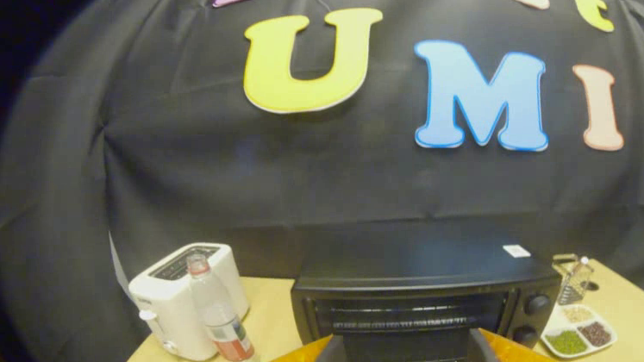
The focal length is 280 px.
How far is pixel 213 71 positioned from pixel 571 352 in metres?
1.057

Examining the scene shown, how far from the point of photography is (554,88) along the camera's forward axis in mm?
508

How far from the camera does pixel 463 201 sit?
0.599 m

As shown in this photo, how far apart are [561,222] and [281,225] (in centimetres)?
77.1

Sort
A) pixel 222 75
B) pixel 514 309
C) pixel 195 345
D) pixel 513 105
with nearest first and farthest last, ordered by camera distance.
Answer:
pixel 514 309 < pixel 195 345 < pixel 513 105 < pixel 222 75

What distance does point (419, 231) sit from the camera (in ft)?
1.509

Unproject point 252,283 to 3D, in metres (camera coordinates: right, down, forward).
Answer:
(-0.207, 0.305, 0.695)

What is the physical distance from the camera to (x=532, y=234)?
0.565 m

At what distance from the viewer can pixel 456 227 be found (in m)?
0.462

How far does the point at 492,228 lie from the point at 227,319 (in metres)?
0.498

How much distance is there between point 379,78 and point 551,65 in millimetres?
490

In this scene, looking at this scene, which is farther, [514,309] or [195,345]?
[195,345]

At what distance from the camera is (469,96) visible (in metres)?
0.568

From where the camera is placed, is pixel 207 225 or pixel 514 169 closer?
pixel 514 169

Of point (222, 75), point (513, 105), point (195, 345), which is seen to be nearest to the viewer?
point (195, 345)

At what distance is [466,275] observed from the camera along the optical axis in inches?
10.98

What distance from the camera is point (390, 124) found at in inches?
23.95

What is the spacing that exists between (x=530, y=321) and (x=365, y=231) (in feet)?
1.086

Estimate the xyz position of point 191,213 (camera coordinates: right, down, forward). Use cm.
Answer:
(-37.8, 8.8, 72.4)

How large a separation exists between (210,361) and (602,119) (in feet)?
3.944

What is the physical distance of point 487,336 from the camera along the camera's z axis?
10.4cm

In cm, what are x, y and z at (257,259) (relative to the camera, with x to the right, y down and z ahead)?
(-18.7, 23.4, 71.9)

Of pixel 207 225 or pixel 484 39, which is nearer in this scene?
pixel 484 39
